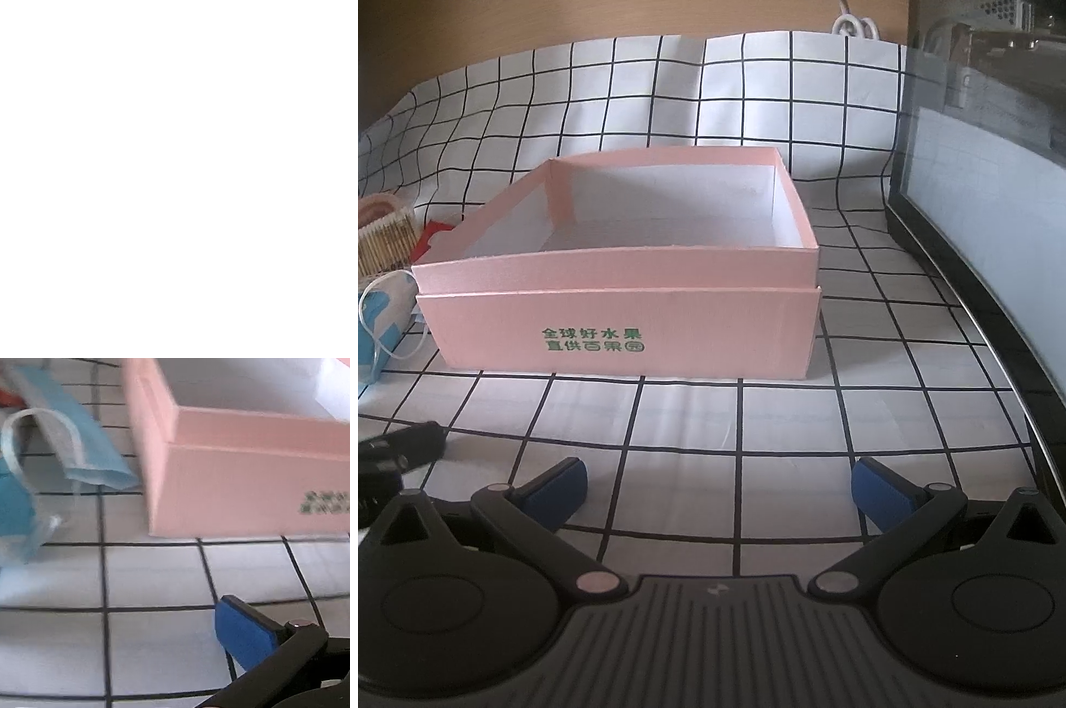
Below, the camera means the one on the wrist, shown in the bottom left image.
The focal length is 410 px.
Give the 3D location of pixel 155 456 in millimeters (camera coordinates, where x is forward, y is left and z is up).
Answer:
(186, 8, 35)

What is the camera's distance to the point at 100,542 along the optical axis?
18.6 centimetres

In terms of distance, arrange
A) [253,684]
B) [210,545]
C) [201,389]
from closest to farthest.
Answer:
1. [253,684]
2. [210,545]
3. [201,389]

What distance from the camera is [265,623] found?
0.357 ft

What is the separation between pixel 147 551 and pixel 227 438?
6.2 centimetres

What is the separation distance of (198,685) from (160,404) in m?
0.12

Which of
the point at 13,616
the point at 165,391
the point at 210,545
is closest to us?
the point at 13,616

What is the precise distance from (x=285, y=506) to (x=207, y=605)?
0.06 meters

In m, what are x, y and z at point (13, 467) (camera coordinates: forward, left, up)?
(0.153, 0.064, 0.026)

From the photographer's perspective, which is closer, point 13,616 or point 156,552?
point 13,616

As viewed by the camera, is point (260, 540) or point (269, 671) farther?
point (260, 540)

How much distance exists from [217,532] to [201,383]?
0.609ft

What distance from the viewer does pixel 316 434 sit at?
6.71 inches

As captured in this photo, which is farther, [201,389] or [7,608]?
[201,389]

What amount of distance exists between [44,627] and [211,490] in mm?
91

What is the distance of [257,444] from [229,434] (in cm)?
1.4

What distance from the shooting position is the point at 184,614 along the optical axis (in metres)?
0.16

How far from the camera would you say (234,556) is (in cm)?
19.3

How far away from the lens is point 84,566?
0.569 feet

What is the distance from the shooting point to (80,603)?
0.521 feet

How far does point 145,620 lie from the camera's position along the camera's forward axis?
15.8cm

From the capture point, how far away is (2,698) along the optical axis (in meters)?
0.12

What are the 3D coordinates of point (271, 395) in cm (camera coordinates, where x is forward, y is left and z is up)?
(35.2, -9.2, 12.2)
